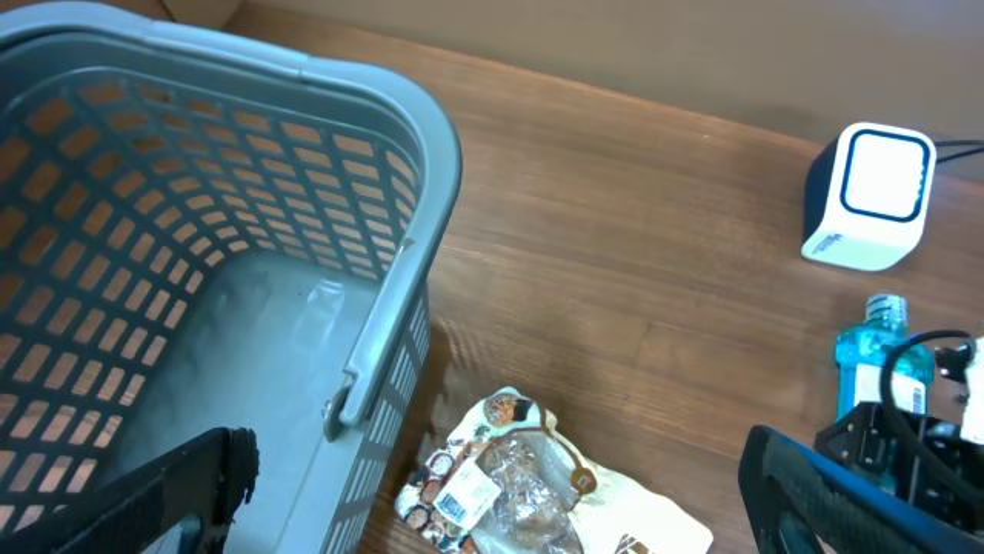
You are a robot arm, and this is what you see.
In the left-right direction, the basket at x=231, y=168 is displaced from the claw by 0.197 meters to the left.
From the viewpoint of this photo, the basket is 0.374 meters away.
